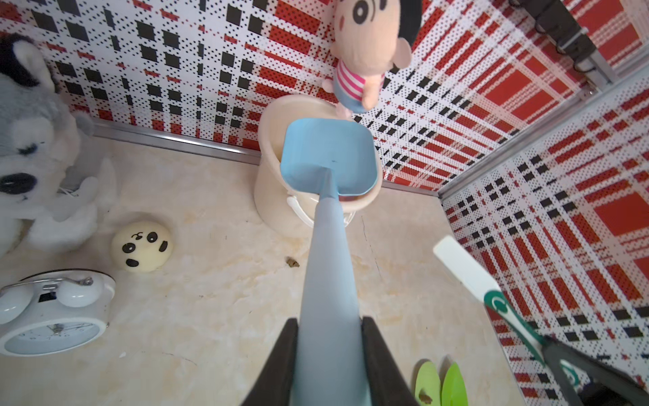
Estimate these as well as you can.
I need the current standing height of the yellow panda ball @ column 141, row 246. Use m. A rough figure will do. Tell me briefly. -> Its top is 0.05 m up.
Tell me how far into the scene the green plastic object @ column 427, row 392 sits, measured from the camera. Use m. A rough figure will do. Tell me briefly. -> That's 0.44 m.
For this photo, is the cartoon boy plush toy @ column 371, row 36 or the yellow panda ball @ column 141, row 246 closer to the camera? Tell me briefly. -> The cartoon boy plush toy is nearer.
